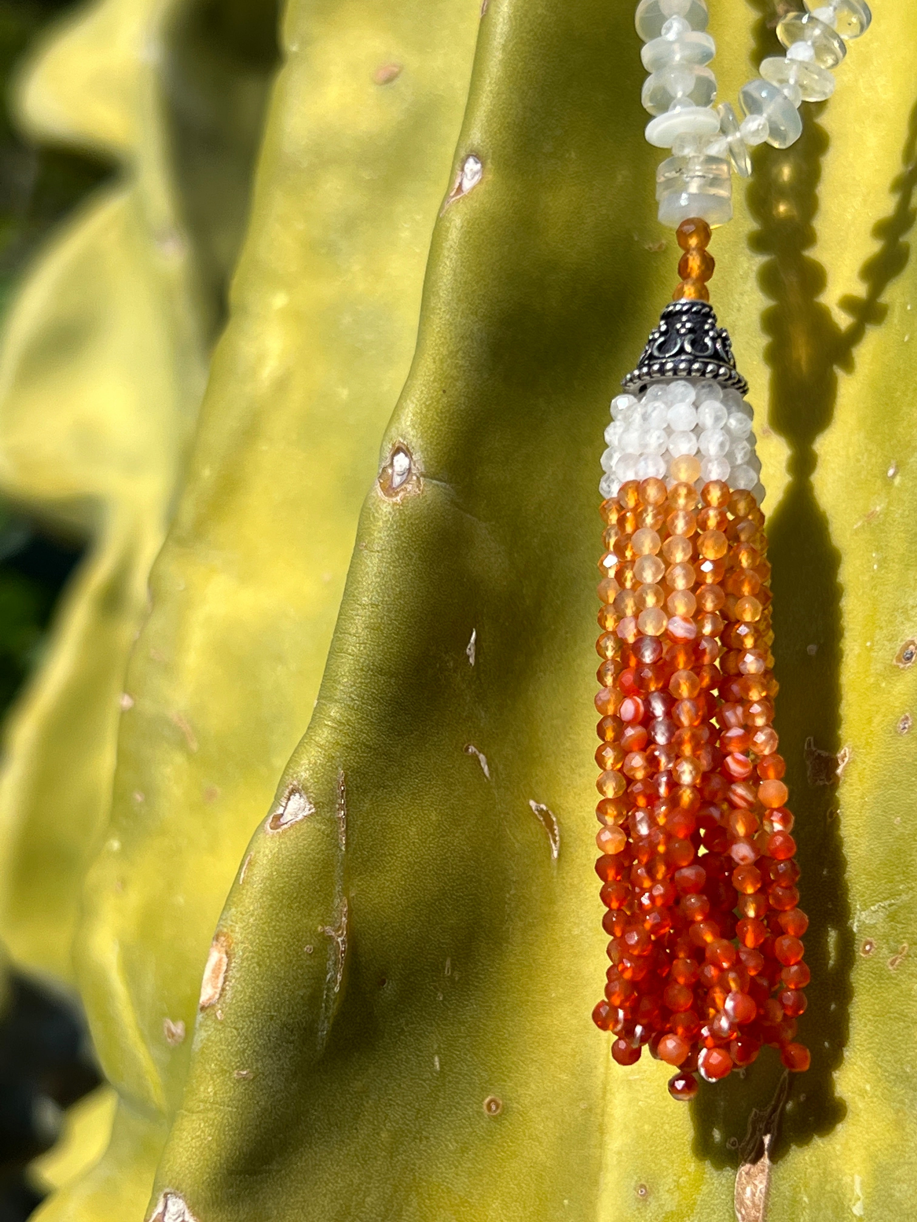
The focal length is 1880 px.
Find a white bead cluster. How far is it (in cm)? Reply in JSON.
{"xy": [681, 436], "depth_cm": 18.4}
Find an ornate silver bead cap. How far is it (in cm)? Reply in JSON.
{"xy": [687, 350], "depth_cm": 18.5}
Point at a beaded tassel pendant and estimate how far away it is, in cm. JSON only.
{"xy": [691, 720], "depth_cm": 18.2}
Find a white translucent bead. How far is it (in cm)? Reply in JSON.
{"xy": [681, 125], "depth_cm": 18.9}
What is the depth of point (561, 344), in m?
0.201
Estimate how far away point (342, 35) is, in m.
0.232
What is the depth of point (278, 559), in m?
0.224
